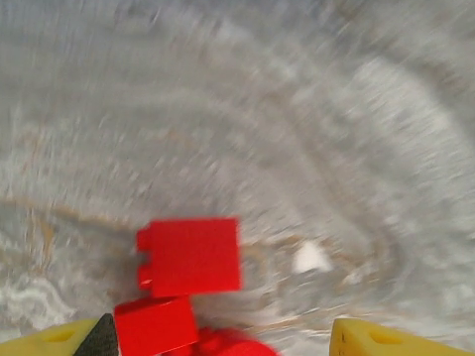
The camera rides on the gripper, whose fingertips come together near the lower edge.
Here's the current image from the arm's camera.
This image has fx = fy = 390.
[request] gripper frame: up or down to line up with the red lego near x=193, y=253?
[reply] Down
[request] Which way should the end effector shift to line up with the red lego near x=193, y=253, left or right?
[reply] Left
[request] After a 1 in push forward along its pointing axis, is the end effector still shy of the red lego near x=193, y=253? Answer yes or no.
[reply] Yes
